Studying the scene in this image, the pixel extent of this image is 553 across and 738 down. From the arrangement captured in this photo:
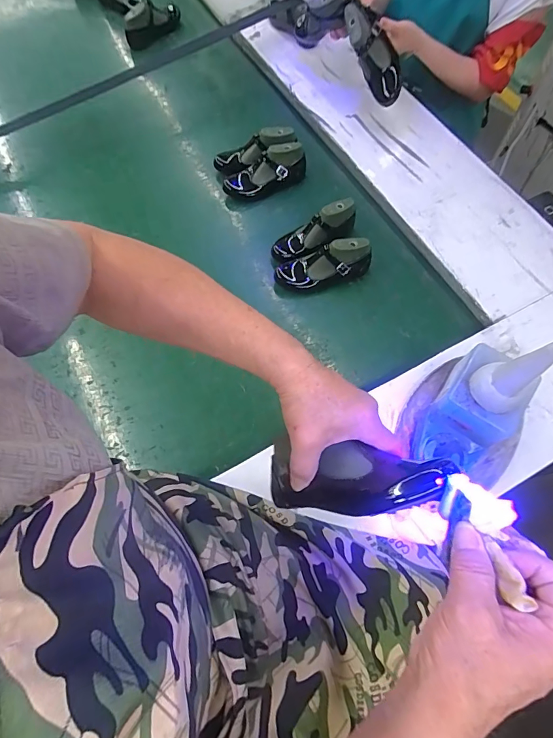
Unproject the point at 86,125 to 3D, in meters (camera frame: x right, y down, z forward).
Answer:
(-0.491, -0.628, 1.051)

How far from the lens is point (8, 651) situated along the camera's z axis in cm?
17.2

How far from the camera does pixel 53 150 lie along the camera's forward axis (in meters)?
1.06

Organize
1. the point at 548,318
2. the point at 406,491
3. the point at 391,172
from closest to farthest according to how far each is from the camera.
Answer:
1. the point at 406,491
2. the point at 548,318
3. the point at 391,172

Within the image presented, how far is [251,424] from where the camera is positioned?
29.42 inches

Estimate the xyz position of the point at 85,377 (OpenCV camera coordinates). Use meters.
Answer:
(-0.375, 0.016, 0.800)

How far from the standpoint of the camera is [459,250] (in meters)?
0.83

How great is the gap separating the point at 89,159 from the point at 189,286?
36.74 inches

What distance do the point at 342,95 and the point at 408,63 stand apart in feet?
0.65

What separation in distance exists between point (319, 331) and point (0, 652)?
2.351 ft

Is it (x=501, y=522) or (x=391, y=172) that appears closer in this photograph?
(x=501, y=522)

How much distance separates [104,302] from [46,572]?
241 mm

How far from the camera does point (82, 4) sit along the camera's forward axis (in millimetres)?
1397

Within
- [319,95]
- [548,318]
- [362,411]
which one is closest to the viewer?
[362,411]

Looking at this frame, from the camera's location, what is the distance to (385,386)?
724mm

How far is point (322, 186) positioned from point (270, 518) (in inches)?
30.75

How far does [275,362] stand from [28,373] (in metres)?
0.19

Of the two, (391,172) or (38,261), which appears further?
(391,172)

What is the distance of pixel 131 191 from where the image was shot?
111.1 cm

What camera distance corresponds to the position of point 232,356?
0.38 m

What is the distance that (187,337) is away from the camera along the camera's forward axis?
1.251ft

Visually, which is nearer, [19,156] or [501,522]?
[501,522]

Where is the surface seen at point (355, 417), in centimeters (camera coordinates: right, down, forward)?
(7.1, 4.3, 36.2)
